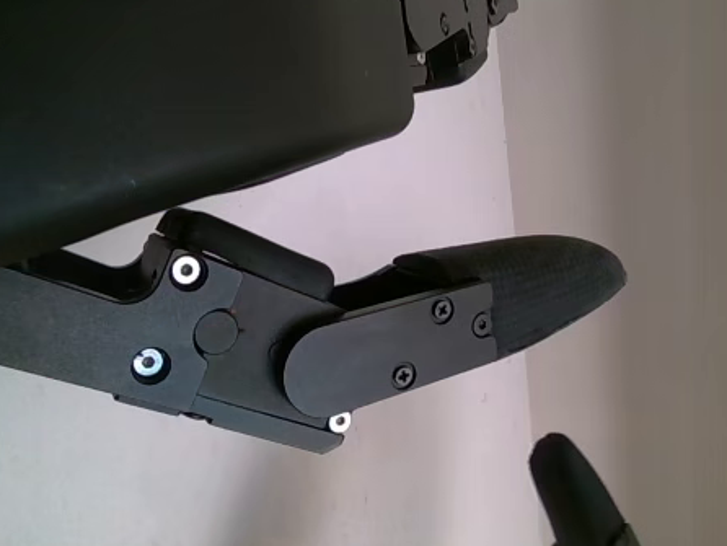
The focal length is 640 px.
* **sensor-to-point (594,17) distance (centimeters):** 46.9
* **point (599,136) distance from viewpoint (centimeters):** 48.9
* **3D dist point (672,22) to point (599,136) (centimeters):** 9.1
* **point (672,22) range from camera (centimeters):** 44.5
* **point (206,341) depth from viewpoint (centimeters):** 8.3
